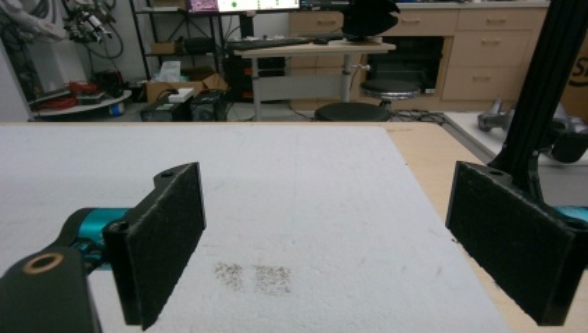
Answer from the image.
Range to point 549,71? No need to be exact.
919 mm

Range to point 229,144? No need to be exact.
394 mm

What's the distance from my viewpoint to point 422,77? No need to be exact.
2583 mm

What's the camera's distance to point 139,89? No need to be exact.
3038 mm

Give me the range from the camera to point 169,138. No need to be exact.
416 mm

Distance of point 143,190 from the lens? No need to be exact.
292 mm

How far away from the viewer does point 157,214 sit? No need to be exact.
72 mm

